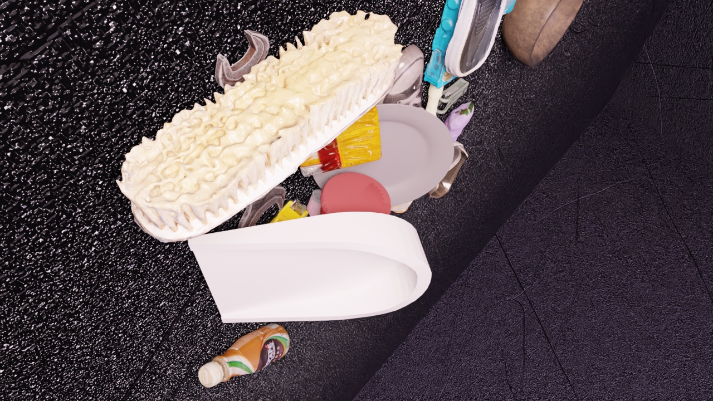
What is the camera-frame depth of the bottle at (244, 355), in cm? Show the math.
Edge pixels: (200, 382), (286, 331)
Physical size across the line of sight ≈ 15.5 cm
Size in pixels = √((286 - 200)² + (382 - 331)²) = 100 px
Focal length ≈ 510 px
Depth = focal length · physical size / size in pixels = 510 · 15.5 / 100 = 79.0 cm
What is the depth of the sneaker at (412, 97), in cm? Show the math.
Edge pixels: (396, 67), (450, 188)
Physical size across the line of sight ≈ 17.6 cm
Size in pixels = √((450 - 396)² + (188 - 67)²) = 133 px
Depth = focal length · physical size / size in pixels = 510 · 17.6 / 133 = 67.5 cm
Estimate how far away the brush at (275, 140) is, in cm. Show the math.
Edge pixels: (130, 202), (397, 27)
Physical size across the line of sight ≈ 26.3 cm
Size in pixels = √((397 - 130)² + (202 - 27)²) = 319 px
Depth = focal length · physical size / size in pixels = 510 · 26.3 / 319 = 42.0 cm
